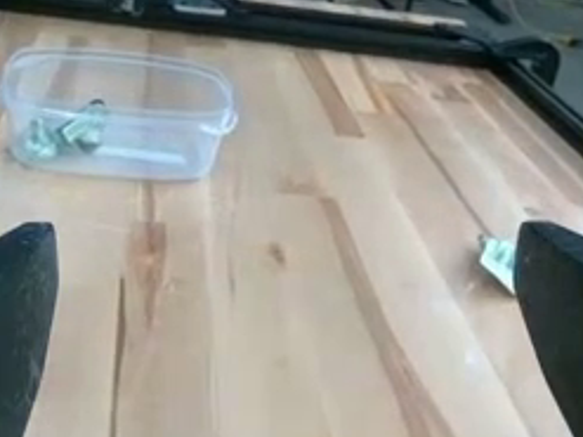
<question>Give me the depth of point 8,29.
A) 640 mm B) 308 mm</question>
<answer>A</answer>
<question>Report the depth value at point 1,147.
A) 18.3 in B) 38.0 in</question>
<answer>A</answer>
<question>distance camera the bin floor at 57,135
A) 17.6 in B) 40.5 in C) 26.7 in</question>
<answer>A</answer>
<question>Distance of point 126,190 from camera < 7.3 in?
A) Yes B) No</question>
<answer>B</answer>
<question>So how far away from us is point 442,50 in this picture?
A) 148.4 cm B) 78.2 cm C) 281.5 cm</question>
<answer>B</answer>
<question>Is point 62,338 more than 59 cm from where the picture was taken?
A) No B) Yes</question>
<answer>A</answer>
